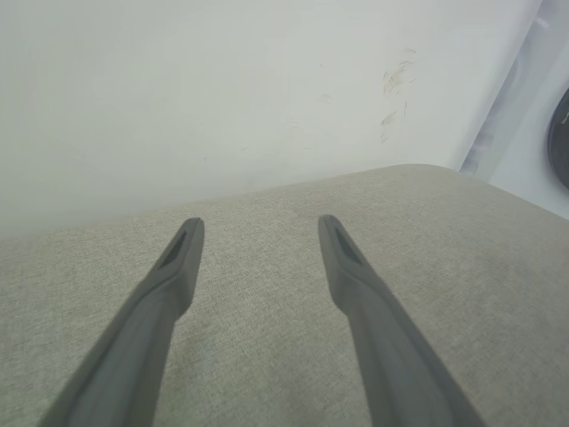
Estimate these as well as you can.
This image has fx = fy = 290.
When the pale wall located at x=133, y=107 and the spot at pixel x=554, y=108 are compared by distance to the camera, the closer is the pale wall located at x=133, y=107.
